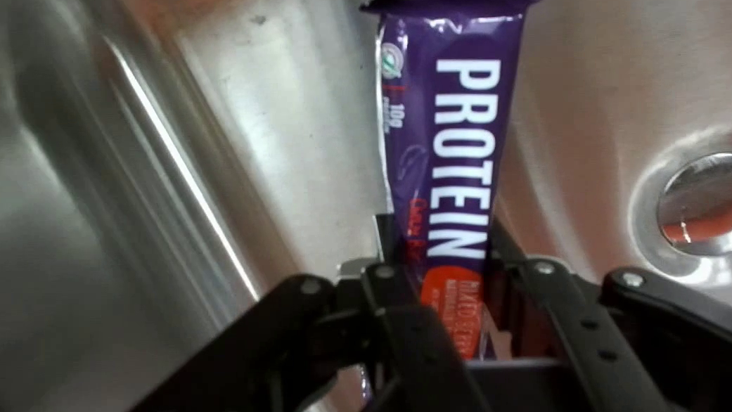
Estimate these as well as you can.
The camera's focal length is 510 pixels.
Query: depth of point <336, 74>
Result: about 19.4 cm
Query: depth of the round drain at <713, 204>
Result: about 20.8 cm
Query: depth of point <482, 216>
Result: about 13.8 cm
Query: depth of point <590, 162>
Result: about 20.4 cm
